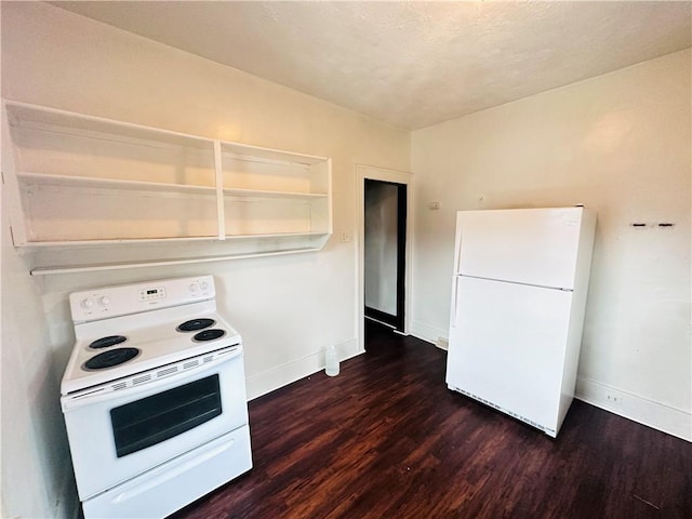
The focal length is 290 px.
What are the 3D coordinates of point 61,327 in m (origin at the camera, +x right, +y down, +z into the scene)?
(-1.60, 0.38, 1.63)

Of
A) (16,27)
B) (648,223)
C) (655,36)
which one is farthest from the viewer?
(648,223)

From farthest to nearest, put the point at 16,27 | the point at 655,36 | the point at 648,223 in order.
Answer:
the point at 648,223 → the point at 655,36 → the point at 16,27

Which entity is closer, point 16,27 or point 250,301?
point 16,27

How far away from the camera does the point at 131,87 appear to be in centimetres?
175

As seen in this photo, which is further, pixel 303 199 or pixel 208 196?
pixel 303 199

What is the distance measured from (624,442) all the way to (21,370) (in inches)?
137

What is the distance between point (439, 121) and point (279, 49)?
2017 mm

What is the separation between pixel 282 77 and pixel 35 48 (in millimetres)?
1383

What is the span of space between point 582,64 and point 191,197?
2903 mm

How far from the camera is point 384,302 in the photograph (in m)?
4.31

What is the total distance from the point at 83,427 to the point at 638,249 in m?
3.51

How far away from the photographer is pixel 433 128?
11.0 feet

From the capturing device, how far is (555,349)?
1.96 m

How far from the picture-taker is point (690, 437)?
200cm

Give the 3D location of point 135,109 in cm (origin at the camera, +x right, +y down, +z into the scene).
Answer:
(-129, -92, 177)

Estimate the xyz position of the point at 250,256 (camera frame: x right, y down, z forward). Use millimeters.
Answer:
(-742, -21, 2246)

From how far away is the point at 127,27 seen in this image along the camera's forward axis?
1.67 meters

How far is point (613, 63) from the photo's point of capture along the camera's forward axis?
2039 millimetres

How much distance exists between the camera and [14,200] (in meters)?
1.32

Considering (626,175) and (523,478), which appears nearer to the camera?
(523,478)

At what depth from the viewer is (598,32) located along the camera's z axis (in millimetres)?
1710

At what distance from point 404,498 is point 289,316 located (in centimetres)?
157
